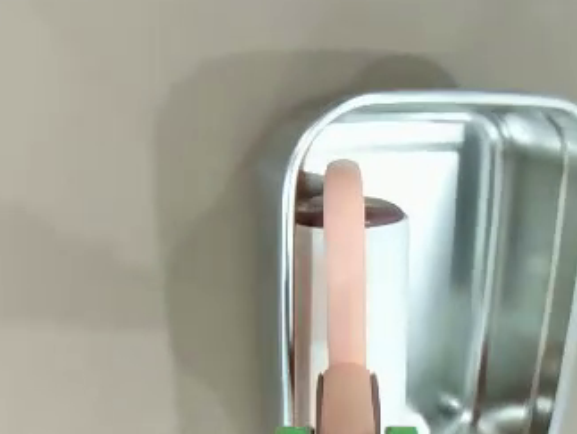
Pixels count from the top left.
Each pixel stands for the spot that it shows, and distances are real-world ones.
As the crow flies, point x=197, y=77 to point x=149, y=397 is 12 centimetres.
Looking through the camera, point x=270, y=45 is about 23 centimetres away.
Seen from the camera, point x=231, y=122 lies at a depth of 23 centimetres.
